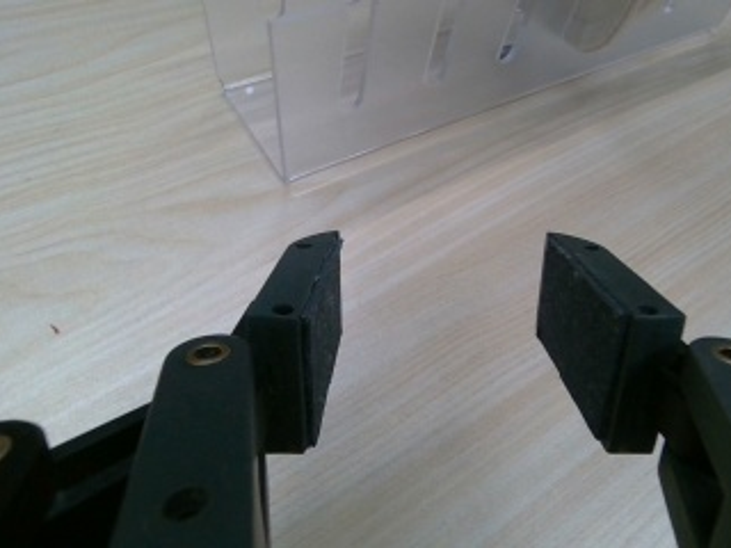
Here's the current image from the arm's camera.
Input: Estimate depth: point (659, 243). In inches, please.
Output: ~7.8 inches
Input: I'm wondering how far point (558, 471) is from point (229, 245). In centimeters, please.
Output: ~13.6 centimeters
